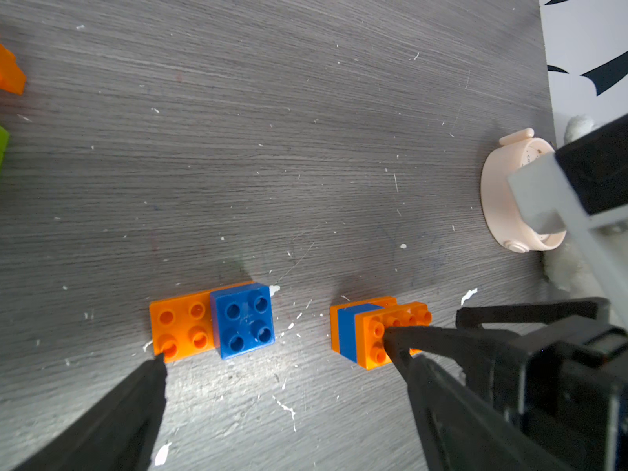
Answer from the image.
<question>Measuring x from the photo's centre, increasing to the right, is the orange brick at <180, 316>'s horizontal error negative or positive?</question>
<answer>negative</answer>
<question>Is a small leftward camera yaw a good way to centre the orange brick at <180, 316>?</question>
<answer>yes</answer>
